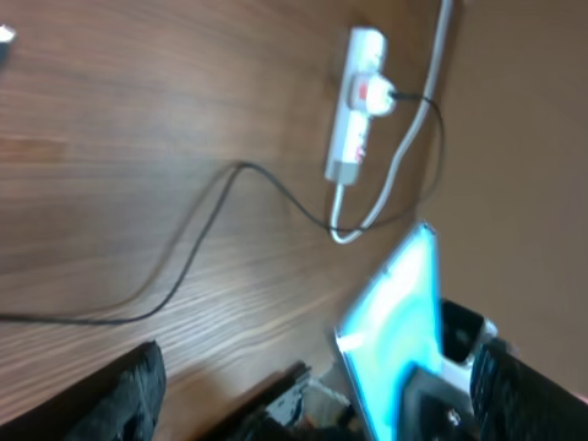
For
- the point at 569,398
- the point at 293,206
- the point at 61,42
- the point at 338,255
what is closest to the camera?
the point at 569,398

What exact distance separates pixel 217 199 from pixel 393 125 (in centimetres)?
40.1

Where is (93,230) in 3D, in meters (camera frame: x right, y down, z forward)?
(-0.152, 0.008, 0.315)

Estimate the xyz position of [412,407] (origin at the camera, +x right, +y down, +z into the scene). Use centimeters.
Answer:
(6.3, 9.9, 20.5)

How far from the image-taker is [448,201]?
2.842 ft

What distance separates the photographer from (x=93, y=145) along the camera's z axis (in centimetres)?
29.6

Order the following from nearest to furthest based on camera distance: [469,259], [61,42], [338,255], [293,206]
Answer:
[61,42] → [293,206] → [338,255] → [469,259]

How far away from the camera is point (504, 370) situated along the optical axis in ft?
0.252

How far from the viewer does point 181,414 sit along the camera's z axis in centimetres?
46.2

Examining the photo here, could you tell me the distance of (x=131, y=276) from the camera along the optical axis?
0.354 m

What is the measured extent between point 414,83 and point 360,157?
0.778 feet

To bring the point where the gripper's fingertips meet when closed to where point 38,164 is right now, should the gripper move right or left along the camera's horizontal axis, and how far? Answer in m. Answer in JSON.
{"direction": "left", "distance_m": 0.173}

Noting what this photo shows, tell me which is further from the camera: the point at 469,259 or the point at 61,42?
the point at 469,259

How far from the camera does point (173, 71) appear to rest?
327 mm

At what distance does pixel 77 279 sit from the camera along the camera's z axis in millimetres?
316

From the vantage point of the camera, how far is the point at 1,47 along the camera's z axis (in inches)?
9.33

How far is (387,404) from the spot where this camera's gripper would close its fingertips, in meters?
0.122

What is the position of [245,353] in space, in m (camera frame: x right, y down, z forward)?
(-0.063, 0.175, 0.529)

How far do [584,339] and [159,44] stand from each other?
0.874 m

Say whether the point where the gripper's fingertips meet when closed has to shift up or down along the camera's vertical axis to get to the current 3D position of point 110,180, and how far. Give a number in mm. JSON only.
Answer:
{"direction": "up", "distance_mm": 64}

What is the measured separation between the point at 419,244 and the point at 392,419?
0.324 feet

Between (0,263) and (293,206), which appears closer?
(0,263)

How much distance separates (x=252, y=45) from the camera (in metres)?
0.384

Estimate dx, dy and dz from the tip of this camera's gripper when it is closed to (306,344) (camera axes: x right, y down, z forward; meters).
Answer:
(0.016, 0.174, 0.568)

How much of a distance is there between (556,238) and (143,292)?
0.747 metres

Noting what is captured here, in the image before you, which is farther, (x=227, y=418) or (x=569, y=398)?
(x=227, y=418)

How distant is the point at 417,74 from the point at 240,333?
0.535m
